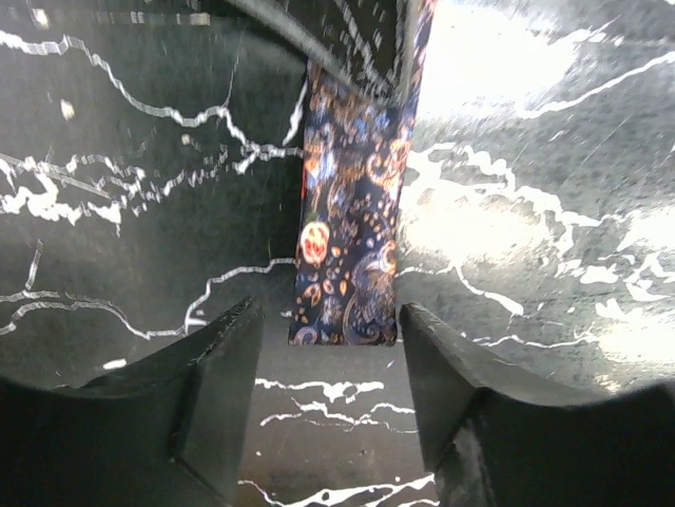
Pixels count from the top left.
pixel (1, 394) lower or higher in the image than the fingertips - Lower.
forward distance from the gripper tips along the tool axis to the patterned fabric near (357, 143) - 3 centimeters.
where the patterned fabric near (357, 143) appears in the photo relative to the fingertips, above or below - Above.
